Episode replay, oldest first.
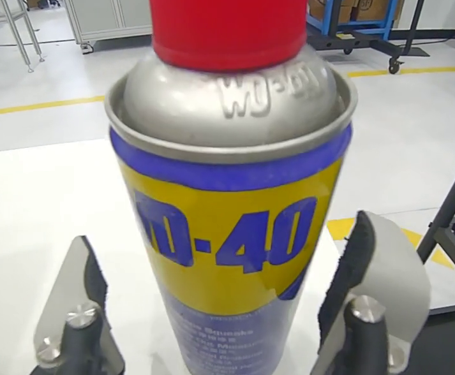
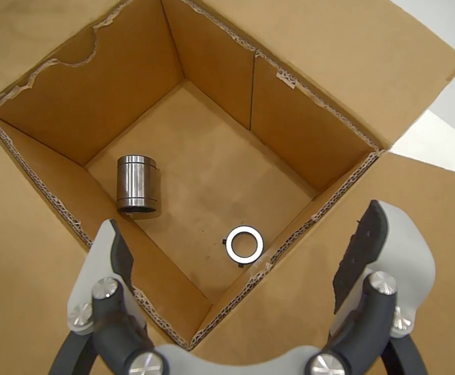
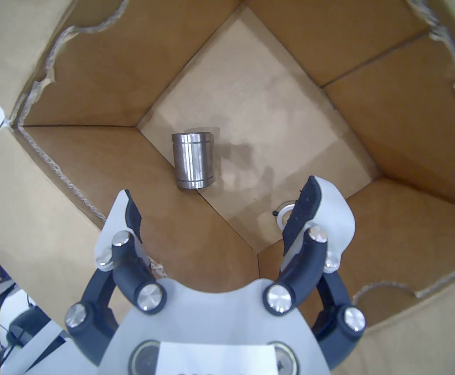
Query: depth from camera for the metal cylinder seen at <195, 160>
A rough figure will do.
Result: 21 centimeters.
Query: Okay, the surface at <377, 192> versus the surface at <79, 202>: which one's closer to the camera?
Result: The surface at <79, 202>.
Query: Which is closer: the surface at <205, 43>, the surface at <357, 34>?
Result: The surface at <357, 34>.
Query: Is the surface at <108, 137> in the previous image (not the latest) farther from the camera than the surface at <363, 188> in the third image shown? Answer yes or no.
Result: Yes.
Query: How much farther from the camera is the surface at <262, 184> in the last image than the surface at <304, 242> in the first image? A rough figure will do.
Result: 17 centimeters.
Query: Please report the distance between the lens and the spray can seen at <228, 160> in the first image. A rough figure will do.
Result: 6 centimeters.
